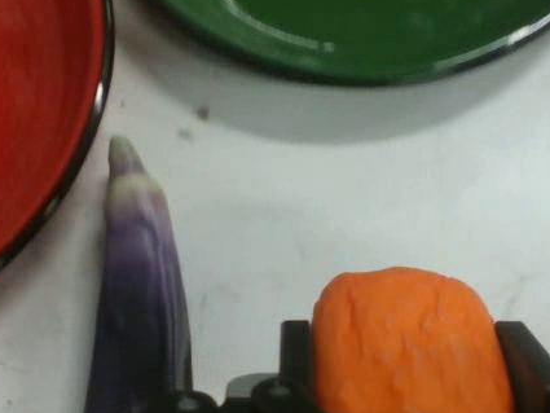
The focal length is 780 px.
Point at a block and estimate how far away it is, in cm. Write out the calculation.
Pixel: (409, 357)
Edge pixels: (314, 379), (506, 372)
Apparent size = √((506 - 314)² + (379 - 372)²) = 192 px
True size ≈ 3.9 cm
Distance from the camera = focal length · true size / apparent size = 780 · 3.9 / 192 = 15.8 cm
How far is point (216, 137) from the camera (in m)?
0.306
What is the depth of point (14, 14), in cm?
31.4
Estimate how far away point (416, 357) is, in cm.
15.9
